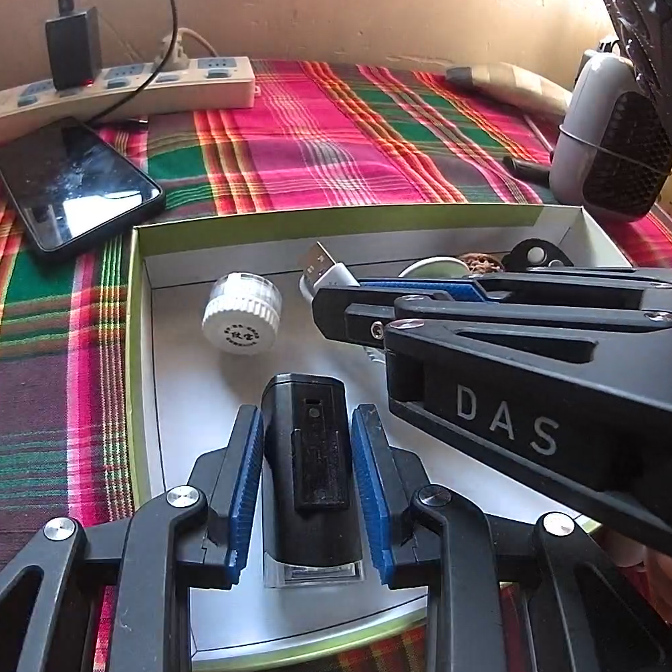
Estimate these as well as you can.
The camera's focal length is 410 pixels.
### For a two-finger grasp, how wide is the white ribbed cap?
2.6 cm

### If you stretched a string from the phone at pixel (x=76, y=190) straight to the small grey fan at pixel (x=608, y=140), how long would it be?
34.4 cm

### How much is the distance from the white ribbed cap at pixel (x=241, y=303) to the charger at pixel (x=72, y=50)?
28.0 cm

